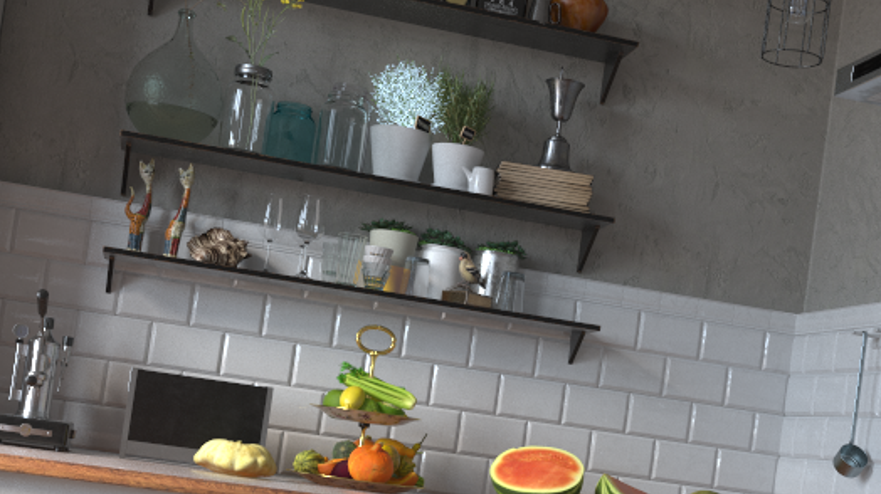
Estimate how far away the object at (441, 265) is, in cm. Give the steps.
Edge pixels: (436, 228), (436, 295)
True size ≈ 18.4 cm
Apparent size = 295 - 228 = 67 px
Focal length ≈ 1490 px
Depth = focal length × true size / apparent size = 1490 × 18.4 / 67 = 409.2 cm
